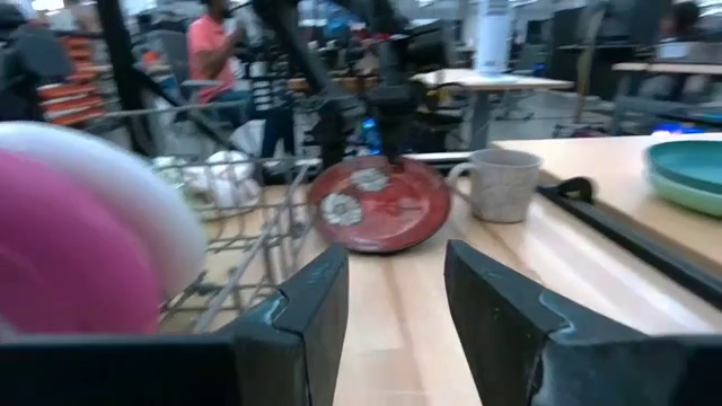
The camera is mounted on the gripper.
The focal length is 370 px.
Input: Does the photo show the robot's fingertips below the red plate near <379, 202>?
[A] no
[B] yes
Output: B
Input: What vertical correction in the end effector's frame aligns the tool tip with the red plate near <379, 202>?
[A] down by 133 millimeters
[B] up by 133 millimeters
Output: A
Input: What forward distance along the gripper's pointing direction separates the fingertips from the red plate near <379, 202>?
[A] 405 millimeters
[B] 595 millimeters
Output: A
